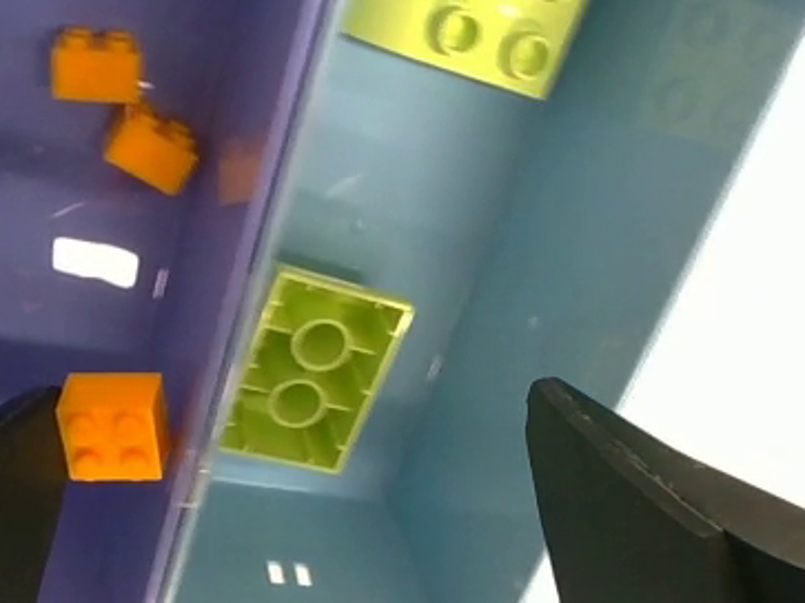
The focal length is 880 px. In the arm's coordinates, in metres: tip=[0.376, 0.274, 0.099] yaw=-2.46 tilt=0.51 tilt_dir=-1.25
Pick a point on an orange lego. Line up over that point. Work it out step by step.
Orange lego: pixel (109, 411)
Spot straight below the gripper: (265, 307)
Offset right in the picture ≈ -0.031 m
Offset up in the picture ≈ 0.002 m
Picture right, in the arm's axes = (cos(yaw), sin(yaw)) = (cos(-2.46), sin(-2.46)) = (-0.777, -0.630)
Picture up, in the arm's axes = (-sin(yaw), cos(yaw)) = (0.630, -0.777)
Move = offset right × picture right + offset up × picture up = -0.031 × (-0.777, -0.630) + 0.002 × (0.630, -0.777) = (0.025, 0.018) m
Target = tip + move = (0.376, 0.274) + (0.025, 0.018) = (0.401, 0.292) m
Length of the move = √(0.025² + 0.018²) = 0.031 m
Lined up before the move (within 0.02 m)? 0.031 ≥ 0.02, so no
